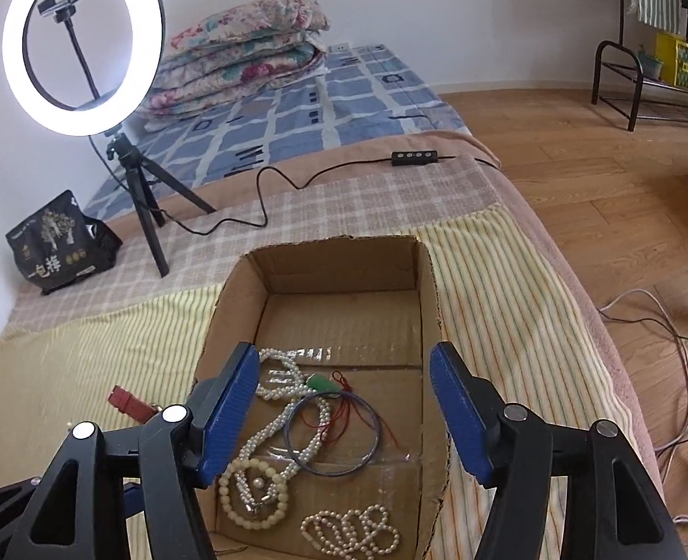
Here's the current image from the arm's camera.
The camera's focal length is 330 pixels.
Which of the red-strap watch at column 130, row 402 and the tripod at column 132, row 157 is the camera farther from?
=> Checking the red-strap watch at column 130, row 402 against the tripod at column 132, row 157, the farther from the camera turns out to be the tripod.
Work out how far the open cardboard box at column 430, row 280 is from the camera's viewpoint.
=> Along the camera's viewing axis, the open cardboard box at column 430, row 280 is 24.7 centimeters out.
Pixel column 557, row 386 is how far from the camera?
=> The distance between the lens and pixel column 557, row 386 is 21.9 centimeters.
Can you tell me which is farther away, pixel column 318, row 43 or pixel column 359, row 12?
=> Comparing how far pixel column 318, row 43 and pixel column 359, row 12 are from the camera, the farther is pixel column 359, row 12.
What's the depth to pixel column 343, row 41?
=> Pixel column 343, row 41 has a depth from the camera of 122.4 centimeters.
